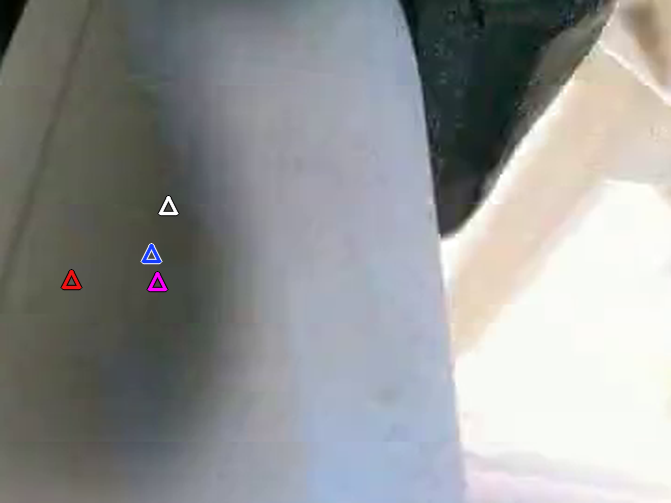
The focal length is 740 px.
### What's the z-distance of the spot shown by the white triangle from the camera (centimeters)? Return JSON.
{"value_cm": 5.3}

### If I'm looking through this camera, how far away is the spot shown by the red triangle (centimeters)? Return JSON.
{"value_cm": 5.0}

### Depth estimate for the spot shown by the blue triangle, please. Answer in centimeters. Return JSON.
{"value_cm": 5.1}

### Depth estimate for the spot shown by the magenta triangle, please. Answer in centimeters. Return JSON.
{"value_cm": 5.0}

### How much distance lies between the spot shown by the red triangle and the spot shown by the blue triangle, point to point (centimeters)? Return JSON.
{"value_cm": 0.6}

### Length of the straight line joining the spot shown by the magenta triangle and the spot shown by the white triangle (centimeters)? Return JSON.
{"value_cm": 0.6}

